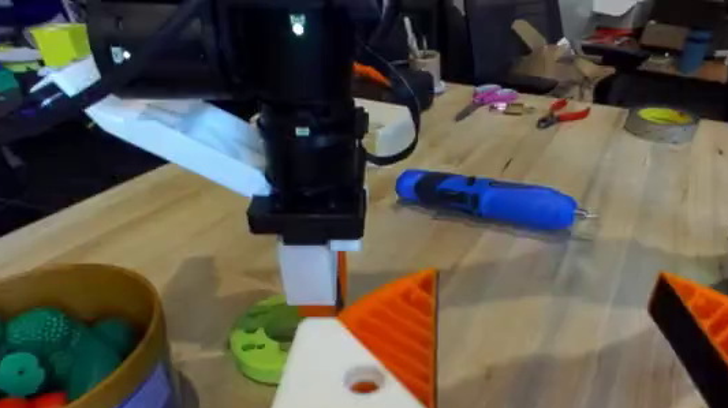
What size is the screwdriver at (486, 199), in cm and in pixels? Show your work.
True size ≈ 23.0 cm
Endpoints: (397, 187), (594, 215)
Size in pixels = √((594 − 397)² + (215 − 187)²) = 199 px
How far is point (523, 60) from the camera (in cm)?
208.7
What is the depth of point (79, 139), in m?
2.900
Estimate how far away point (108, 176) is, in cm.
249.0
